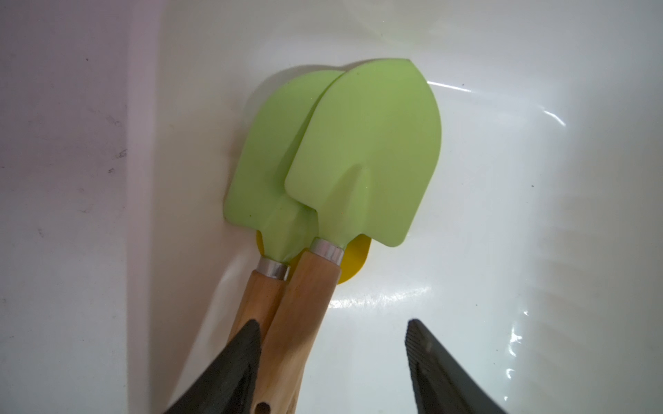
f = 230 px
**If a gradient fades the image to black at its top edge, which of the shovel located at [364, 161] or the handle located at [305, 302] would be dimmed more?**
the shovel

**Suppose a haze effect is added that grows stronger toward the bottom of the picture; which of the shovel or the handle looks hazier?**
the handle

